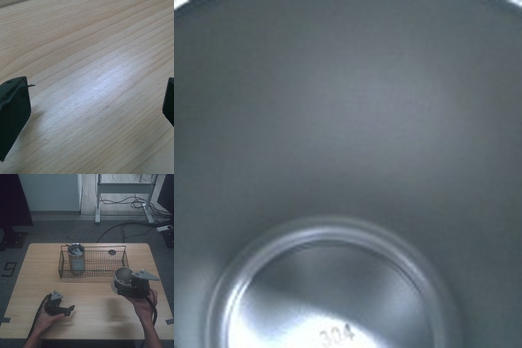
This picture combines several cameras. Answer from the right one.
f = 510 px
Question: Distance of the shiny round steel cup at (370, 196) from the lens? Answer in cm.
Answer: 12.4 cm

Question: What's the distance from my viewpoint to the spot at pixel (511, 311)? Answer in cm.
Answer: 9.7 cm

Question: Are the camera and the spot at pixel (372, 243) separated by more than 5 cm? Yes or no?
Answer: Yes

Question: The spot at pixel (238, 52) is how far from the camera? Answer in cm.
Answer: 9.4 cm

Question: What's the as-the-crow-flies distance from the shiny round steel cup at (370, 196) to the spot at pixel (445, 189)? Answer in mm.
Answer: 20 mm

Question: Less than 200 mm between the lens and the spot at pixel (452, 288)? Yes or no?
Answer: Yes

